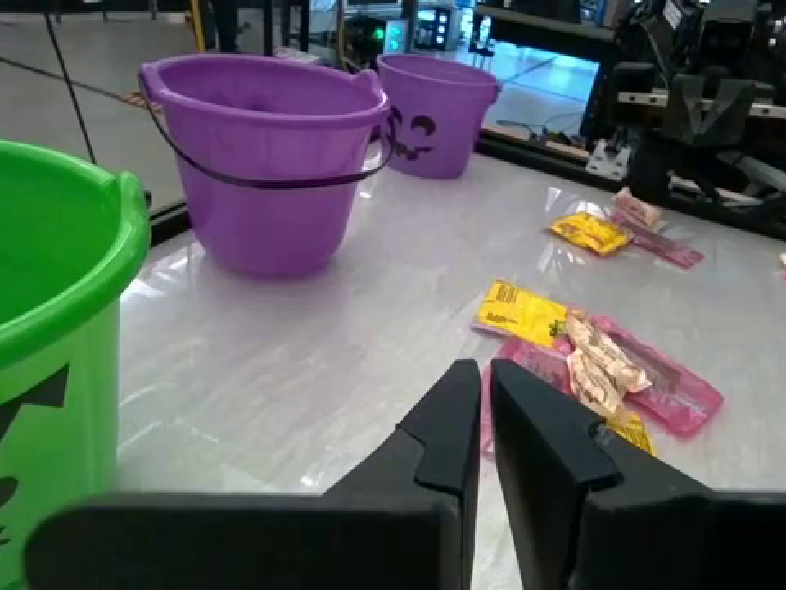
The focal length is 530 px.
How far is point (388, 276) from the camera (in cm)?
44.2
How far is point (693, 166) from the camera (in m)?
0.666
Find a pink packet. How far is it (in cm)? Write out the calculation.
Position in the image: (677, 253)
Opposite edges: (611, 218), (694, 263)
Apparent size = √((694 − 611)² + (263 − 218)²) = 94 px
Physical size ≈ 10.7 cm
Depth = focal length × physical size / apparent size = 530 × 10.7 / 94 = 60.3 cm
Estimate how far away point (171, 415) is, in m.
0.286
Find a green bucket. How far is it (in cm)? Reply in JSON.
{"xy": [28, 231], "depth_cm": 23.0}
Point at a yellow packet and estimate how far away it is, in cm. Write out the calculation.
Position in the image: (596, 235)
Opposite edges: (560, 219), (620, 245)
Apparent size = √((620 − 560)² + (245 − 219)²) = 65 px
Physical size ≈ 7.0 cm
Depth = focal length × physical size / apparent size = 530 × 7.0 / 65 = 57.1 cm
